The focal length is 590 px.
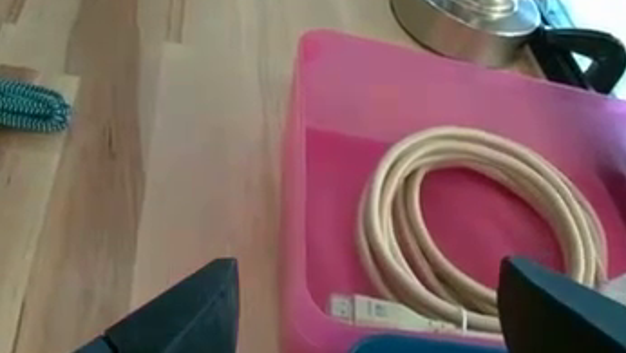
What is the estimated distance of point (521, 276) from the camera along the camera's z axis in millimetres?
95

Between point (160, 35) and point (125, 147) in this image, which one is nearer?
point (125, 147)

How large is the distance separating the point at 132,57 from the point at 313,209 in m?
0.155

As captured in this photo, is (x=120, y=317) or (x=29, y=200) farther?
(x=29, y=200)

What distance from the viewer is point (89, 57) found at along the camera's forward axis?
0.366 meters

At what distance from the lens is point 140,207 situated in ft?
0.995

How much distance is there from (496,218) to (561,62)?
0.672ft

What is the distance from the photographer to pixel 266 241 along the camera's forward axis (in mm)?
311

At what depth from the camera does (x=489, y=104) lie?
0.385 meters

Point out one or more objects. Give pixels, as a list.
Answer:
- cream cable (483, 232)

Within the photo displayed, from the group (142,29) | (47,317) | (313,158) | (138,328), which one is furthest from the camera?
(142,29)

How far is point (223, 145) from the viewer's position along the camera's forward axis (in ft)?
1.141

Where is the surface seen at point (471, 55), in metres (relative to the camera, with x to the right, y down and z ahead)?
(0.131, -0.100, 0.484)

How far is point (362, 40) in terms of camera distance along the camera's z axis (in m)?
0.344

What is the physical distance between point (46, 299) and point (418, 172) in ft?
0.660

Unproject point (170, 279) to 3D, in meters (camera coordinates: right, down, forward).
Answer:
(-0.067, 0.049, 0.281)

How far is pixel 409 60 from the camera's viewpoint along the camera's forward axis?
354 millimetres

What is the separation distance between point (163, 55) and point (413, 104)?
16.6 cm
